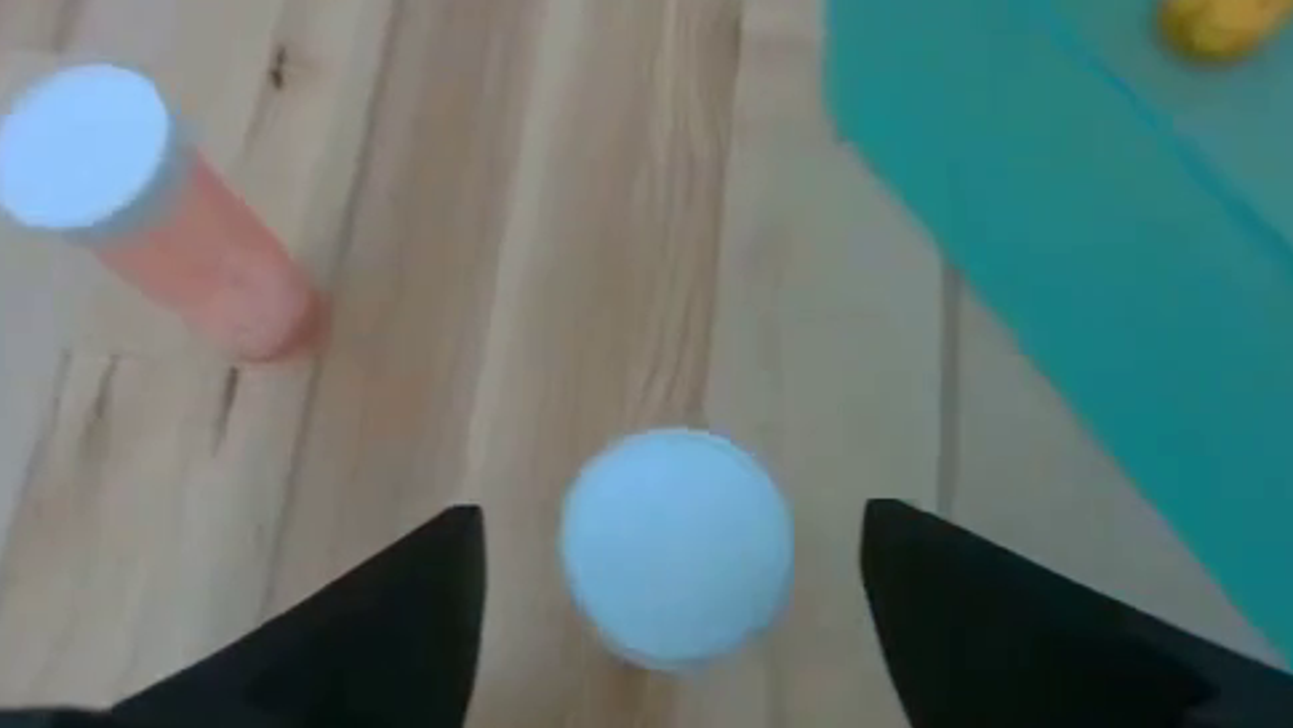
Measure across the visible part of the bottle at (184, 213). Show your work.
True size ≈ 6.4 cm
Endpoints: (11, 107), (317, 295)
Apparent size = √((317 − 11)² + (295 − 107)²) = 359 px
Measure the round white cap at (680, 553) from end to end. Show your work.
True size ≈ 2.6 cm
Endpoints: (642, 436), (715, 656)
Apparent size = √((715 − 642)² + (656 − 436)²) = 232 px
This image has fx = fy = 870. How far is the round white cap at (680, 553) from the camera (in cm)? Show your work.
Distance from the camera = focal length × true size / apparent size = 870 × 2.6 / 232 = 9.8 cm
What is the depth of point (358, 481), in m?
0.166
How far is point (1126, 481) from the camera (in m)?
0.156
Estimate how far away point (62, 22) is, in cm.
20.3
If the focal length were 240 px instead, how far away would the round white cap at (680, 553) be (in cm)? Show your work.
Distance from the camera = focal length × true size / apparent size = 240 × 2.6 / 232 = 2.7 cm
